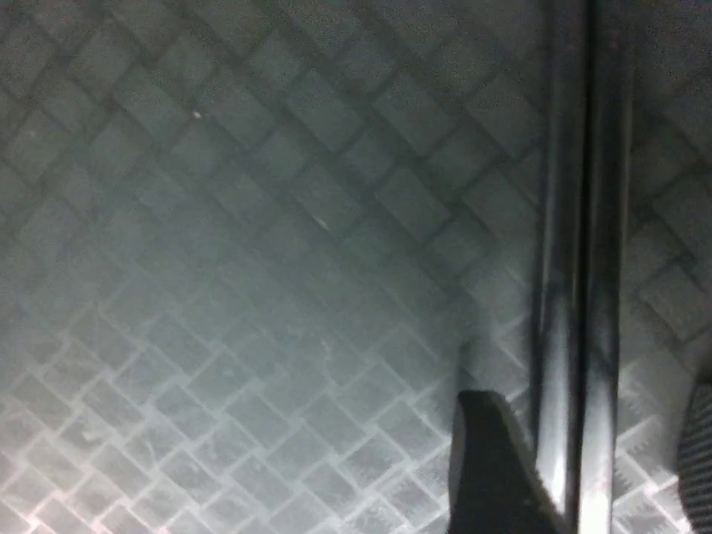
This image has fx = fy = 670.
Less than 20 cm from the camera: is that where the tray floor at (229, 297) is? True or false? true
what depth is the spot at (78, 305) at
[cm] about 13.4 cm
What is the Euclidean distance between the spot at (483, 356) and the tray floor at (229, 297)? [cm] about 5.0 cm
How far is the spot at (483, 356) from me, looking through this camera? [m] about 0.125 m
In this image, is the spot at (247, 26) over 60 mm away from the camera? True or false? true
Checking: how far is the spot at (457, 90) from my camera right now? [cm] about 11.3 cm
